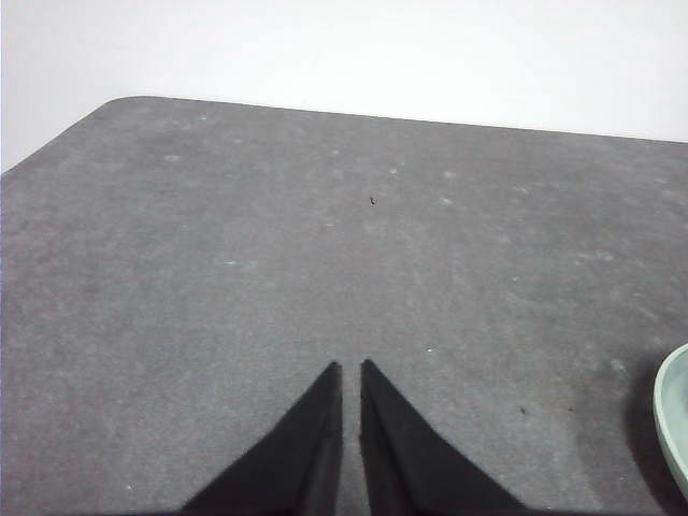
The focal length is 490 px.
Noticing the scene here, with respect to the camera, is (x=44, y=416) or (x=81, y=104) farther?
(x=81, y=104)

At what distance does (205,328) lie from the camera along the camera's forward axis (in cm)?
30.4

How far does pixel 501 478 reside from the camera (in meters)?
0.235

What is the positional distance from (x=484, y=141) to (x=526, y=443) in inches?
19.28

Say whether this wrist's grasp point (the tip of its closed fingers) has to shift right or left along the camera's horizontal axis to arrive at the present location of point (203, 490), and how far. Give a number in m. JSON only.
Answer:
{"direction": "left", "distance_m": 0.023}

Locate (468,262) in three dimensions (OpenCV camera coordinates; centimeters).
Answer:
(9.4, 0.3, 39.8)

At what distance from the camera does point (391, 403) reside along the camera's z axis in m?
0.098

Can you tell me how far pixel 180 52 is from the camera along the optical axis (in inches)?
25.99

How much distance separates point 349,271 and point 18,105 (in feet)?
1.959

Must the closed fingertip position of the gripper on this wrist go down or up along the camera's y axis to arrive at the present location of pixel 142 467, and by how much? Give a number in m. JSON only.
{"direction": "down", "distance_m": 0.065}

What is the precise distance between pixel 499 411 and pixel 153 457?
179 millimetres

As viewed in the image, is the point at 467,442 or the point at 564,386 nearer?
the point at 467,442

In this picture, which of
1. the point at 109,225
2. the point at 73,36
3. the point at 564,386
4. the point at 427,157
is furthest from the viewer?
the point at 73,36

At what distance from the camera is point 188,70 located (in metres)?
0.674

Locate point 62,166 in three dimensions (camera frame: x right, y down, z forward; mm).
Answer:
(-282, -90, 479)

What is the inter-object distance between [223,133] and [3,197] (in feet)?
0.813

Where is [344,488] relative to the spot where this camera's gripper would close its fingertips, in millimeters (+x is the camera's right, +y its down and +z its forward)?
(-4, 75, 100)

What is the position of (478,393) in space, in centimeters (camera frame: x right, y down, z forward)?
(7.2, 7.7, 27.9)

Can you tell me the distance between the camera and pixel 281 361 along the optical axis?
0.938 ft

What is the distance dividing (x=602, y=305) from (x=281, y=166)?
34.0 cm

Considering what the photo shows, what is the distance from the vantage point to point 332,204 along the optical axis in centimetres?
46.5

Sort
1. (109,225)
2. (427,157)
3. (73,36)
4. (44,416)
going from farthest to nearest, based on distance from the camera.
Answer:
(73,36)
(427,157)
(109,225)
(44,416)

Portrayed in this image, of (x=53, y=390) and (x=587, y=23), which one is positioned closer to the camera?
(x=53, y=390)

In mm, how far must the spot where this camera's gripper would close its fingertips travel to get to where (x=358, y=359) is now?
173

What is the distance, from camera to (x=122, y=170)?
0.485 metres

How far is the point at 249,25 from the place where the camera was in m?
0.646

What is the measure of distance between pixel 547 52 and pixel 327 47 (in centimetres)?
30.1
